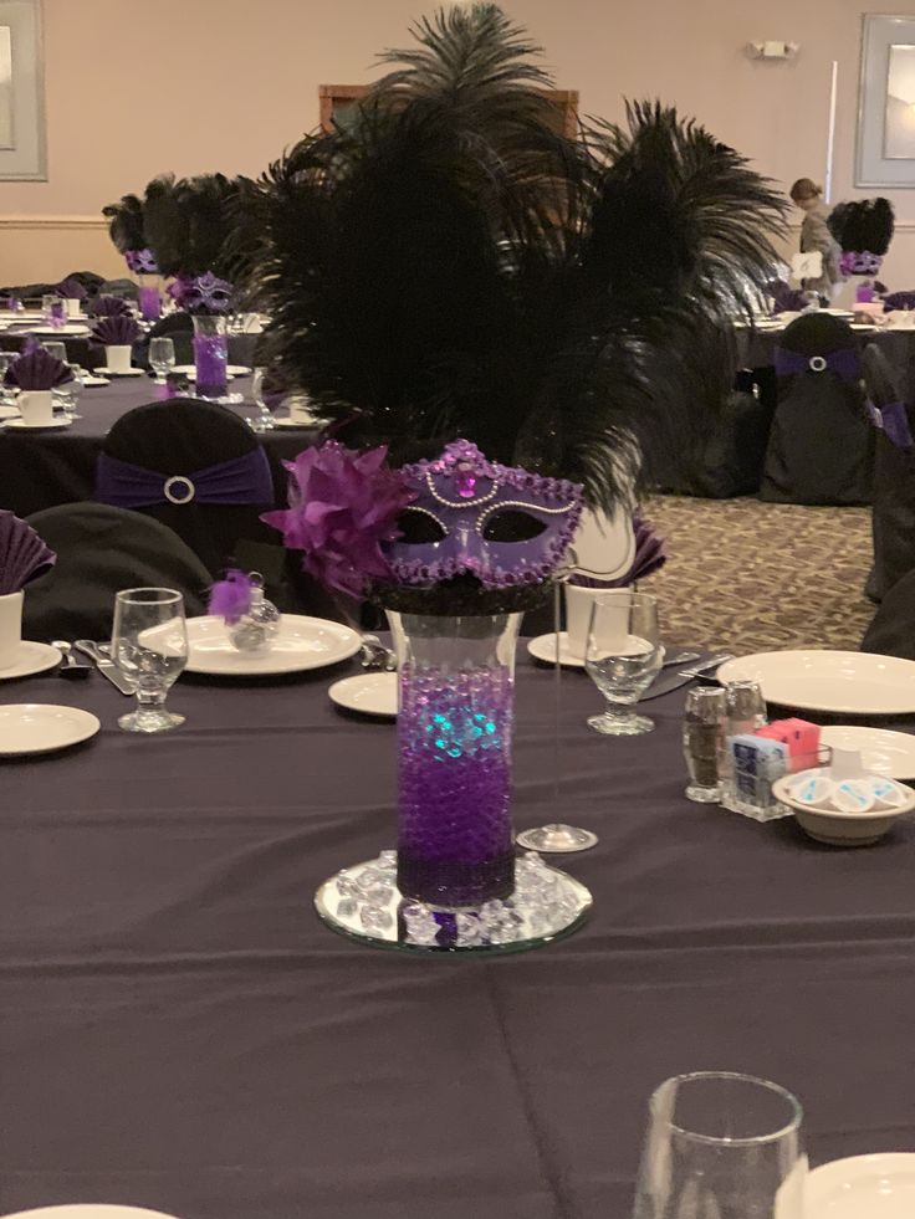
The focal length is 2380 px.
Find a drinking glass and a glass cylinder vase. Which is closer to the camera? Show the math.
Drinking glass: pixel (149, 652), depth ~ 265.1 cm
Glass cylinder vase: pixel (455, 756), depth ~ 208.2 cm
Depths: 208.2 < 265.1
Closer to the camera: glass cylinder vase
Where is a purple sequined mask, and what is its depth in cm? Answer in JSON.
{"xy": [482, 522], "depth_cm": 202.9}
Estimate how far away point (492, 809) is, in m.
2.100
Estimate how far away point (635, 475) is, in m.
2.169
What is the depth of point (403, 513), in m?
2.022
